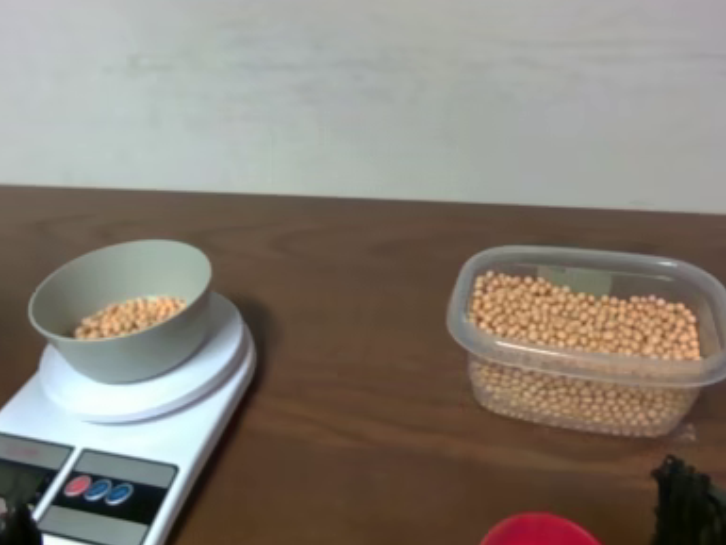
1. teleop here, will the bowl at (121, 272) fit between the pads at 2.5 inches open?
Nope
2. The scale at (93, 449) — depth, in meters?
0.372 meters
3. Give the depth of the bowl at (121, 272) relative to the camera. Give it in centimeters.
45.0 centimeters
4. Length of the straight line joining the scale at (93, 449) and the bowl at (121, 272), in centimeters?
13.9 centimeters
